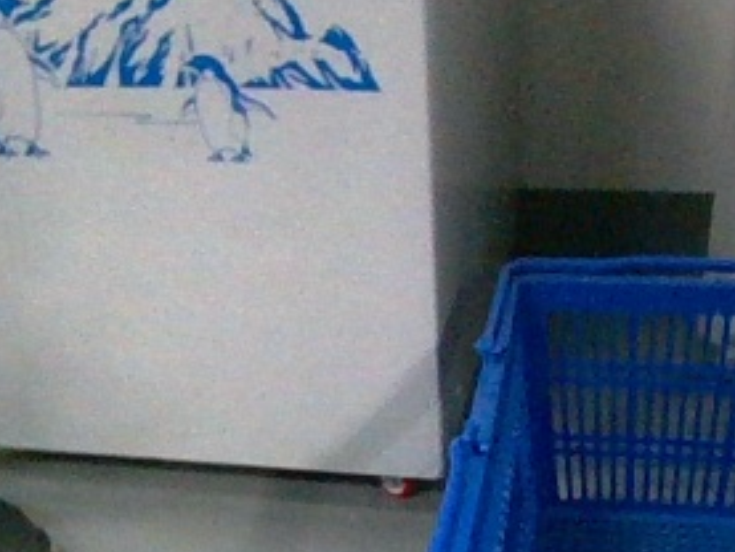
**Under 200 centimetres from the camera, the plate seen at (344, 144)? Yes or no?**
not in this picture

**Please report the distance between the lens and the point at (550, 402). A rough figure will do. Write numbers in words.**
eighty-seven centimetres

